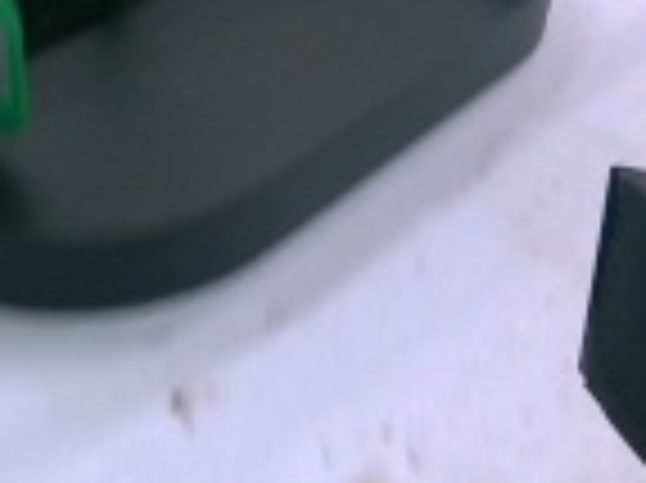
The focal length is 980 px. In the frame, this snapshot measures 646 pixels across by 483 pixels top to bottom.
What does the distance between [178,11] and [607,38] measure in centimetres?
16.9

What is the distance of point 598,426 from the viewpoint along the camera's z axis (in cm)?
25.7

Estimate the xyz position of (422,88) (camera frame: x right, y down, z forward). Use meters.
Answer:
(0.030, -0.049, 0.322)

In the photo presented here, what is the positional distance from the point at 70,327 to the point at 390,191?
11.3 centimetres

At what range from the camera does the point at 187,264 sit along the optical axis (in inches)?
10.55

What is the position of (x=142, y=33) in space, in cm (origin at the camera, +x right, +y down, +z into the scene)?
(-7.2, -8.2, 37.9)

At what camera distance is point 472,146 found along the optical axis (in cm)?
34.0

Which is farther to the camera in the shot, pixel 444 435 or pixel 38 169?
pixel 38 169

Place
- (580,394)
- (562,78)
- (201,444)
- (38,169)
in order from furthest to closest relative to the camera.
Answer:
(562,78), (38,169), (580,394), (201,444)

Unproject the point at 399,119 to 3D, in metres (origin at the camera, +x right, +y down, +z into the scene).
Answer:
(0.023, -0.039, 0.319)

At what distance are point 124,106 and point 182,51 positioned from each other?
4.2cm

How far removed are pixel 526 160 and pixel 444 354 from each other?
9.4 centimetres

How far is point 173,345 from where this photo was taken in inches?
10.31

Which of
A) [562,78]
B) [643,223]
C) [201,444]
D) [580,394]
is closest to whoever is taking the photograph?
[643,223]

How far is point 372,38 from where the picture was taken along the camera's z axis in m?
0.388

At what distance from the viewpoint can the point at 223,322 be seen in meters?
0.270

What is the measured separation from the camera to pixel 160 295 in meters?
0.271

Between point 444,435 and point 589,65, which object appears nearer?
point 444,435

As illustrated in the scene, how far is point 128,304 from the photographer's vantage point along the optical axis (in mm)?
269

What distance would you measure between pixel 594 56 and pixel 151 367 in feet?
0.736

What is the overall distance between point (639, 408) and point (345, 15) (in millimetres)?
314

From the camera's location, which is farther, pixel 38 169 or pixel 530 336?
pixel 38 169

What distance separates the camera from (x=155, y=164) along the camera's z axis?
319 millimetres
